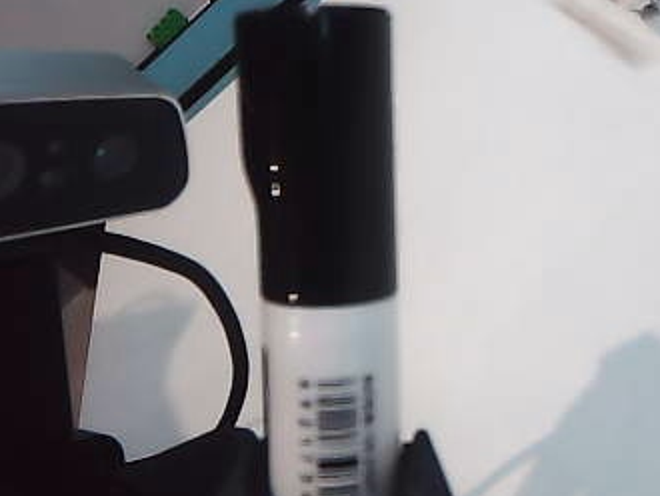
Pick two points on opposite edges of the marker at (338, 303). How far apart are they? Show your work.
True size ≈ 1.5 cm
Edges: (262, 306), (396, 302)
Size in pixels = √((396 − 262)² + (306 − 302)²) = 134 px
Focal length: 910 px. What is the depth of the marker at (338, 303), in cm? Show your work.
Distance = focal length × true size / size in pixels = 910 × 1.5 / 134 = 10.2 cm
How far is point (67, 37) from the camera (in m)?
2.250
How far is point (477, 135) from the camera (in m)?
0.437
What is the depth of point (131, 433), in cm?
46.4
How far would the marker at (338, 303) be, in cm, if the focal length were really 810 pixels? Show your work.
Distance = focal length × true size / size in pixels = 810 × 1.5 / 134 = 9.1 cm
